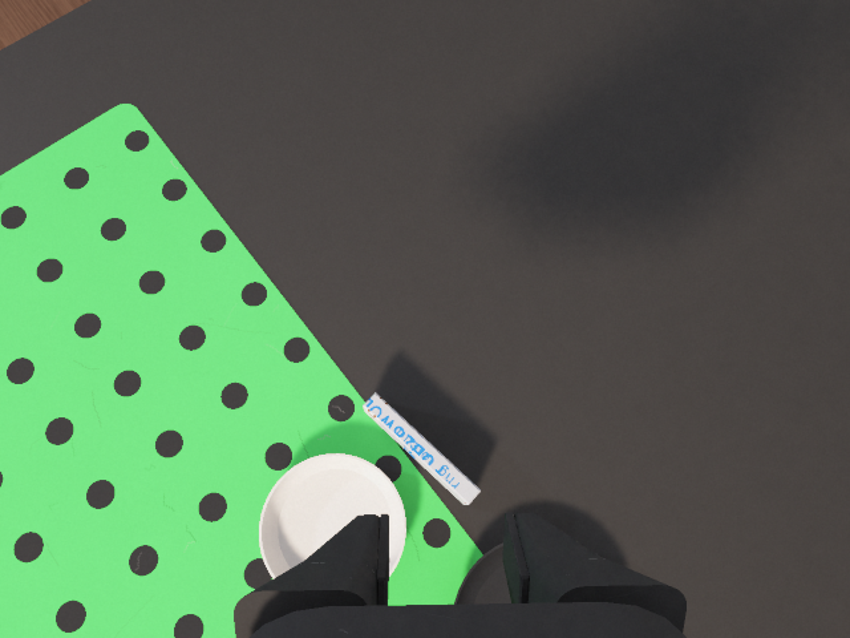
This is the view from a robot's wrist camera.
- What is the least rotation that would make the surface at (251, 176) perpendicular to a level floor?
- 90°
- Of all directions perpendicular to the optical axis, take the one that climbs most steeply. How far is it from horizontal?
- 16°
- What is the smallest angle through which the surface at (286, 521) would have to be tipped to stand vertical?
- 89°
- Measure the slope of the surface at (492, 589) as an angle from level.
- 0°
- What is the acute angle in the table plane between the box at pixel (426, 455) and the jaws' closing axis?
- 43°
